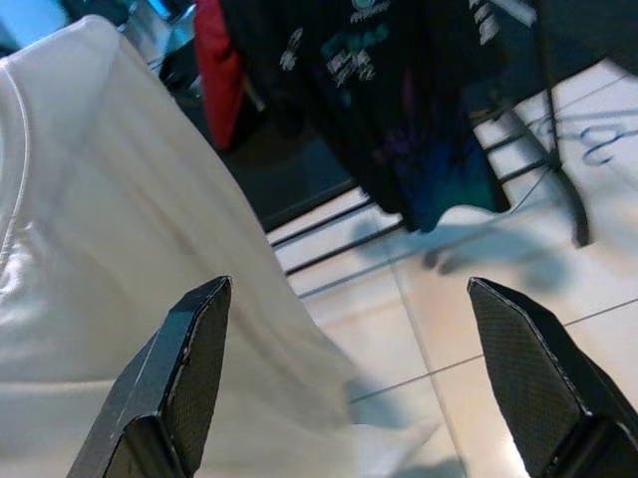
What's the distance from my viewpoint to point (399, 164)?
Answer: Around 30.2 inches.
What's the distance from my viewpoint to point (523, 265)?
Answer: Around 33.5 inches.
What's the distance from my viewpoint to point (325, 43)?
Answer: Around 24.3 inches.
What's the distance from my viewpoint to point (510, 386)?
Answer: Around 3.5 inches.
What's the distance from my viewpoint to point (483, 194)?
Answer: Around 30.5 inches.
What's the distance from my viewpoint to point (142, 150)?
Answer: Around 13.3 inches.
